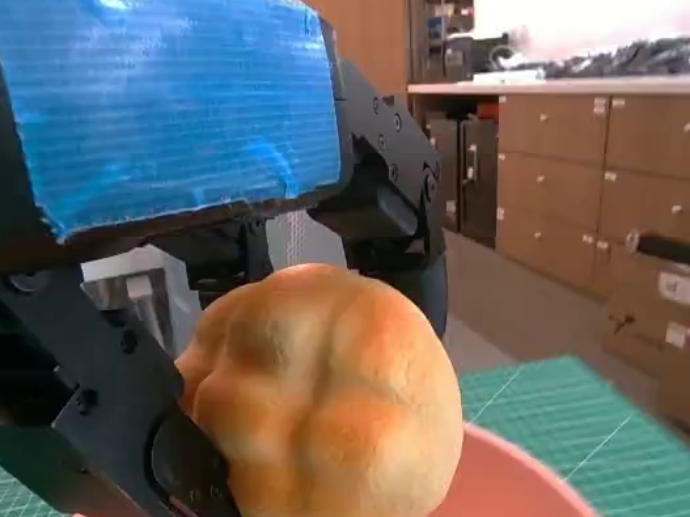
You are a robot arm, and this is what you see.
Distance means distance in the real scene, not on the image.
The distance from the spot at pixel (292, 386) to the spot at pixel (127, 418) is 0.03 meters.
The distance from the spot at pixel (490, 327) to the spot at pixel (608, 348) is 0.42 meters.
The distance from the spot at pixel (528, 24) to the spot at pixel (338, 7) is 1.31 meters.
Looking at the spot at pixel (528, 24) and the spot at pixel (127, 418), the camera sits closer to the spot at pixel (127, 418).
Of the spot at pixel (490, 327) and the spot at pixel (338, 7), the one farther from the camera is the spot at pixel (338, 7).
